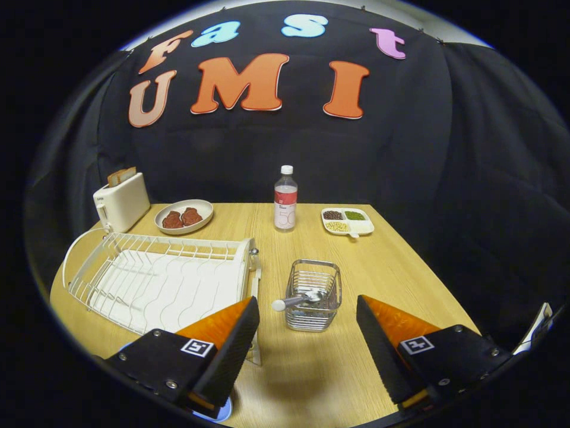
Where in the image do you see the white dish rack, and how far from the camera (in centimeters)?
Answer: (158, 282), 30.1 cm
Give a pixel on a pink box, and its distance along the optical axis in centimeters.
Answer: not in this picture
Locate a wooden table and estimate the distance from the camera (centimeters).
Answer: (395, 267), 37.9 cm
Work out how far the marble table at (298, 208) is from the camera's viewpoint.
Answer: marble table not found
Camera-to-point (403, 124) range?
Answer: 60.1 cm
